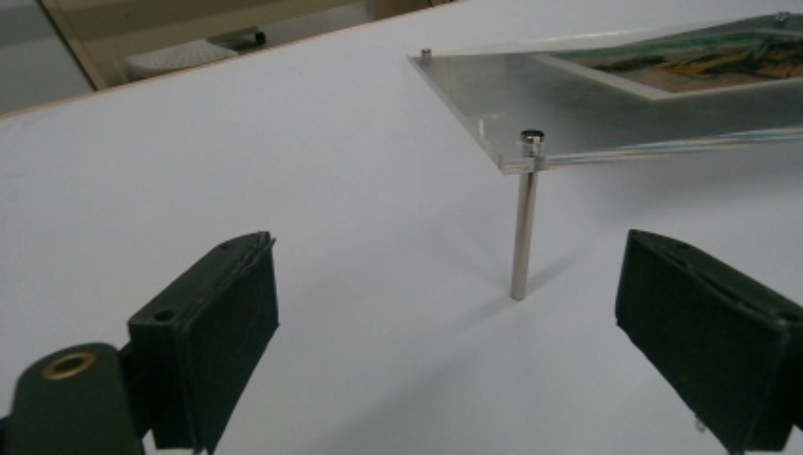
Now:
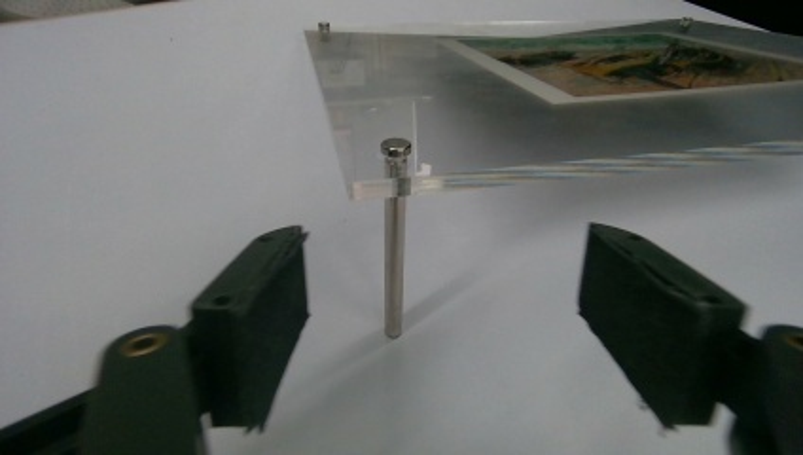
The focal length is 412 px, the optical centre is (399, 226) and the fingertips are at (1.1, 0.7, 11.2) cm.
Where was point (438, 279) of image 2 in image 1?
[554, 254]
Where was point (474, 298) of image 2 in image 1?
[588, 269]
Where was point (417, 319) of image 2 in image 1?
[538, 285]
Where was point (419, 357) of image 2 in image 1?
[542, 315]
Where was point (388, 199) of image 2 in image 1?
[526, 174]
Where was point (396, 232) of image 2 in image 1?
[529, 204]
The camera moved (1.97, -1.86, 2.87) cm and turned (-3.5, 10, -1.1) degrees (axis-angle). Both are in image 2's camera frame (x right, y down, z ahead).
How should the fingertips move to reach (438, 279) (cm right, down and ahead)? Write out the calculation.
Same point in image 1: (554, 254)
Lens distortion: small
Corrected for the turn = (554, 254) rotated by (3.5, -10, 1.1) degrees = (476, 230)
Disparity in y = 230 − 279 = -49 px
Pixels from centre = 230 − 226 = 4 px
Depth = (focal length × move down − pixels from centre × move ahead) / disparity = (412 × (-1.86) − 4 × 2.87) / (-49) = (-766.32 − 11.48) / (-49) = -777.8 / (-49) = 15.9 cm
Right of the camera = (x − centre x) × depth / focal length = (438 − 399) × 15.9 / 412 = 1.5 cm
Down from the camera = (y − centre y) × depth / focal length = (279 − 226) × 15.9 / 412 = 2.0 cm
Offset = (right, down, depth) − fingertips = (1.5, 2.0, 15.9) − (1.1, 0.7, 11.2) = (0.4, 1.3, 4.7) cm
Between the fingers? no
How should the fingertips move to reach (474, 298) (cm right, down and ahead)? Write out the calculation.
Same point in image 1: (588, 269)
Lens distortion: small
Corrected for the turn = (588, 269) rotated by (3.5, -10, 1.1) degrees = (505, 245)
Disparity in y = 245 − 298 = -53 px
Pixels from centre = 245 − 226 = 19 px
Depth = (focal length × move down − pixels from centre × move ahead) / disparity = (412 × (-1.86) − 19 × 2.87) / (-53) = (-766.32 − 54.53) / (-53) = -820.85 / (-53) = 15.5 cm
Right of the camera = (x − centre x) × depth / focal length = (474 − 399) × 15.5 / 412 = 2.8 cm
Down from the camera = (y − centre y) × depth / focal length = (298 − 226) × 15.5 / 412 = 2.7 cm
Offset = (right, down, depth) − fingertips = (2.8, 2.7, 15.5) − (1.1, 0.7, 11.2) = (1.7, 2.0, 4.3) cm
Between the fingers? no
